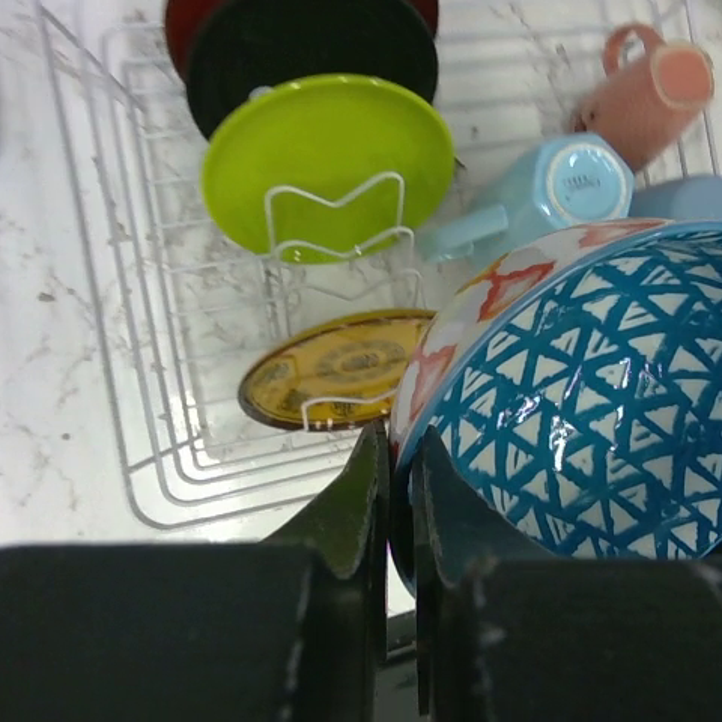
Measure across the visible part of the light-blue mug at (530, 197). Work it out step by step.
True size ≈ 12.5 cm
Opposite edges: (418, 237), (625, 164)
Apparent size = √((625 - 418)² + (237 - 164)²) = 219 px
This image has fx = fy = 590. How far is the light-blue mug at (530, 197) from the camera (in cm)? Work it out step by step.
Distance = focal length · true size / apparent size = 590 · 12.5 / 219 = 33.7 cm
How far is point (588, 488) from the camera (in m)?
0.190
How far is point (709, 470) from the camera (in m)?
0.177
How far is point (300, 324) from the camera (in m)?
0.422
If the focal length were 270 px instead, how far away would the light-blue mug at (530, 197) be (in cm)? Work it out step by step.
Distance = focal length · true size / apparent size = 270 · 12.5 / 219 = 15.4 cm
